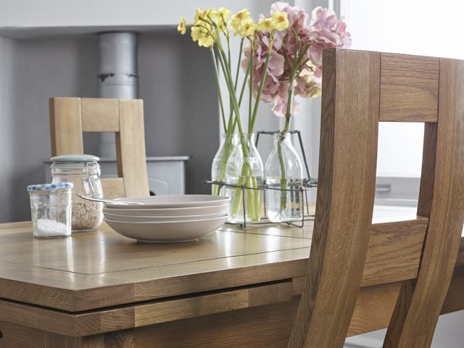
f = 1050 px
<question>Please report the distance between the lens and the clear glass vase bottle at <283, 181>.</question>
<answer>around 204.0 centimetres</answer>
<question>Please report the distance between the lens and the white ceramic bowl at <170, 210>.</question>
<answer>around 177.2 centimetres</answer>
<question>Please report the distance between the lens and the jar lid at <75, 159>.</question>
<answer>around 197.4 centimetres</answer>
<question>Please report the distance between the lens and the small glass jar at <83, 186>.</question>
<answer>around 198.1 centimetres</answer>
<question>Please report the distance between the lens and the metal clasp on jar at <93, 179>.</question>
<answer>around 194.7 centimetres</answer>
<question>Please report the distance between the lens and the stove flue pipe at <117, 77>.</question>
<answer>around 412.2 centimetres</answer>
